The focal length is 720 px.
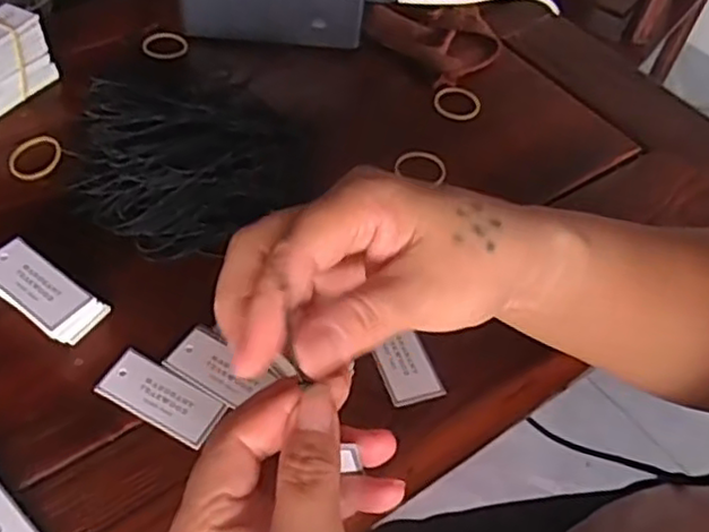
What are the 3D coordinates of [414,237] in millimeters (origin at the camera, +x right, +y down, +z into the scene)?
(21, -10, 252)

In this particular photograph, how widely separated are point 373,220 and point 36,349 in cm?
19.1

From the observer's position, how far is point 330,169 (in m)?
0.43

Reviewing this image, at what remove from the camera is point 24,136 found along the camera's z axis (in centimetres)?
43.2

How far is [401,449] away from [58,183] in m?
0.24

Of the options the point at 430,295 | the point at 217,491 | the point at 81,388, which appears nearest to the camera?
the point at 217,491

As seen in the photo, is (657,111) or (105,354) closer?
(105,354)

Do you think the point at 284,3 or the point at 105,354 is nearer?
the point at 105,354

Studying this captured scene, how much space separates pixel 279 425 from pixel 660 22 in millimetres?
1010

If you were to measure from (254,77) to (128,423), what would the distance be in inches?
10.57

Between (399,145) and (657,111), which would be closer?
(399,145)

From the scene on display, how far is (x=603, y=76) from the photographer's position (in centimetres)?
53.4

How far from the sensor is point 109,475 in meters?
0.30

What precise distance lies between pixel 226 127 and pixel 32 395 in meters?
0.18

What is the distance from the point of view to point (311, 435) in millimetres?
230

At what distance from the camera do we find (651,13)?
102.9 centimetres

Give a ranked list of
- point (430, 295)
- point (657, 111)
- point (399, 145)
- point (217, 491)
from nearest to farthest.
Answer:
1. point (217, 491)
2. point (430, 295)
3. point (399, 145)
4. point (657, 111)

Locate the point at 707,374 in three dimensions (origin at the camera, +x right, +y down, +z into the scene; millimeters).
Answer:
(166, 51, 347)

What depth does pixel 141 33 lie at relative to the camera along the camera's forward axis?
0.52 meters

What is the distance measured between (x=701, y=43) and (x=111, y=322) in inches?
66.20

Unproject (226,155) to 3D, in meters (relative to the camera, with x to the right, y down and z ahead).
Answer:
(-0.072, -0.062, 0.400)

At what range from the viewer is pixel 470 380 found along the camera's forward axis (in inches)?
13.93

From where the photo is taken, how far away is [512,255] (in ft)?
0.87
